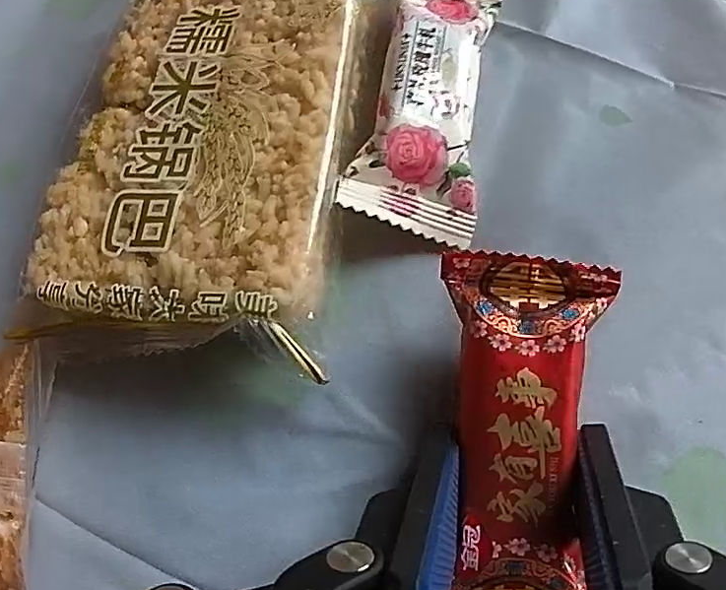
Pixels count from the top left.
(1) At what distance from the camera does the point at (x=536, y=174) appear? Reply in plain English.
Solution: The point at (x=536, y=174) sits 14.4 cm from the camera.
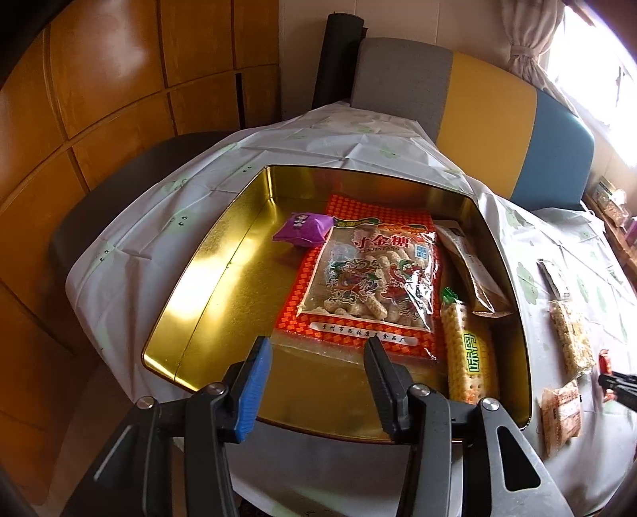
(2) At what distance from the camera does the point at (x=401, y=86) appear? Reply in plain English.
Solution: The point at (x=401, y=86) sits 67.8 cm from the camera.
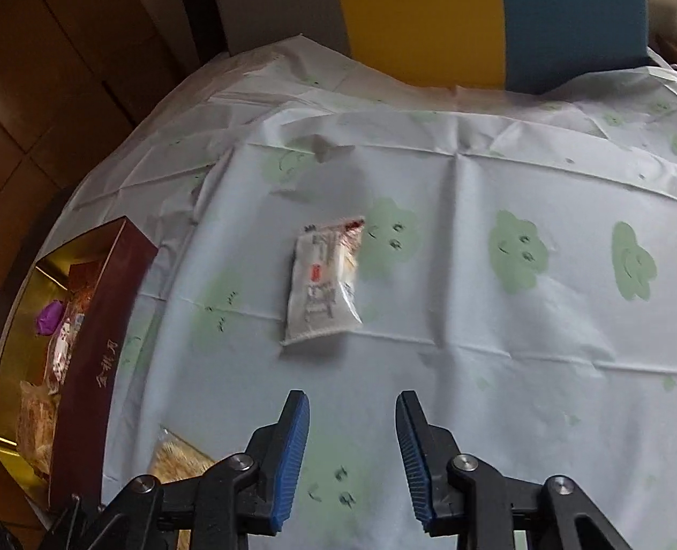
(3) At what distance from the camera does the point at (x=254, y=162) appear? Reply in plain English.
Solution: The point at (x=254, y=162) sits 29.0 cm from the camera.
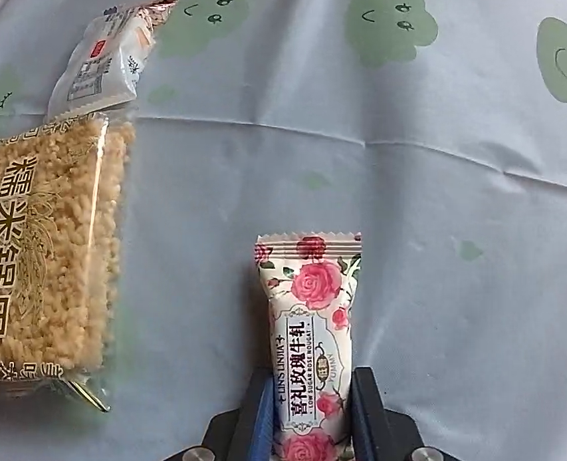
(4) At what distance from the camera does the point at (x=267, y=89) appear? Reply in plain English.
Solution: The point at (x=267, y=89) sits 16.2 cm from the camera.
